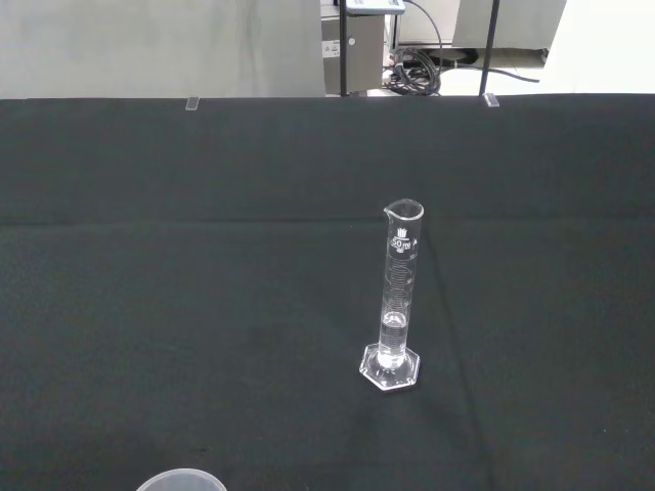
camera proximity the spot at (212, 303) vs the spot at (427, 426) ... The spot at (427, 426)
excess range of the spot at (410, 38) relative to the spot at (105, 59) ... 65.6 centimetres
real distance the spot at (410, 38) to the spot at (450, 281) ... 227.9 centimetres
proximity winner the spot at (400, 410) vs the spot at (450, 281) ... The spot at (400, 410)
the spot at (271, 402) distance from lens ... 59.3 centimetres
